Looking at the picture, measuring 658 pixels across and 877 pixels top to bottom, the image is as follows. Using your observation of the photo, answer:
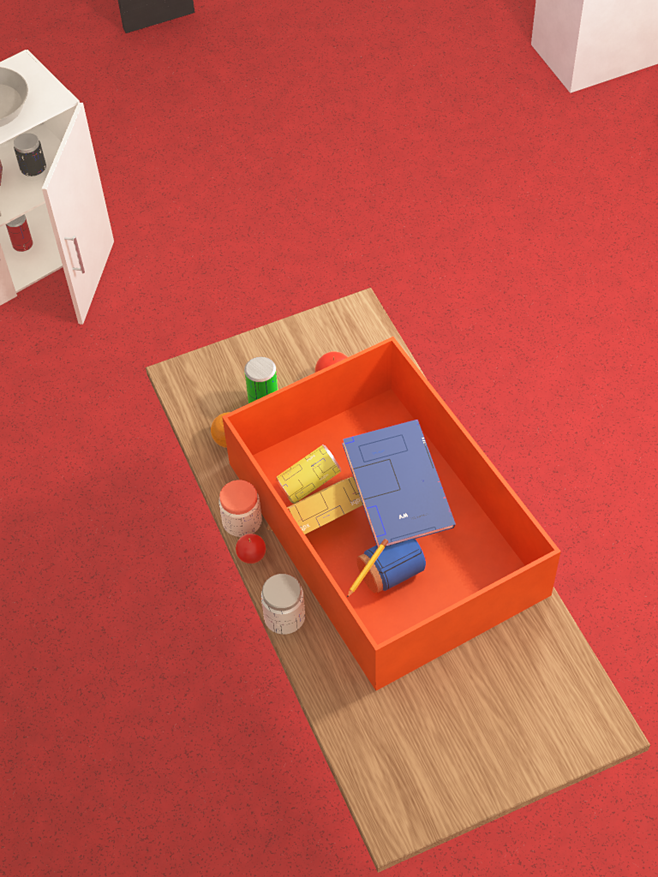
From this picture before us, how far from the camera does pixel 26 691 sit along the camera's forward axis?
358.0 cm

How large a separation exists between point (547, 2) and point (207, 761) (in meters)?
2.81

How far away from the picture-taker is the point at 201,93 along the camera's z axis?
4862 millimetres

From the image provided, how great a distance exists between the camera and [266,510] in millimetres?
2804

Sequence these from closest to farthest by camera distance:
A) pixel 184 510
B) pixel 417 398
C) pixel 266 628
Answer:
1. pixel 266 628
2. pixel 417 398
3. pixel 184 510

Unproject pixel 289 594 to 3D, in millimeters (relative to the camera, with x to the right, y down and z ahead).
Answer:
(-75, 294, 2626)

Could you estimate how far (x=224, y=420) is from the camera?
2.79 m

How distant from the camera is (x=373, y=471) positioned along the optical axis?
273.3 centimetres

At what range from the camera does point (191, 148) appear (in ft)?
15.44

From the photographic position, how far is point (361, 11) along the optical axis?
5.09m

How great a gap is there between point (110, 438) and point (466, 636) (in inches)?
66.03

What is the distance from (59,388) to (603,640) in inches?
68.24

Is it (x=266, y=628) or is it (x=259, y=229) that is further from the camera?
(x=259, y=229)

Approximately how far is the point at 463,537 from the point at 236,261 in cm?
185.6

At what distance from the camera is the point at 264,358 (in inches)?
115.53

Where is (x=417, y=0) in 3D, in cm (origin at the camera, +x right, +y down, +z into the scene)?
(32.5, -160.7, 511.9)

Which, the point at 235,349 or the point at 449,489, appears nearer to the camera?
the point at 449,489
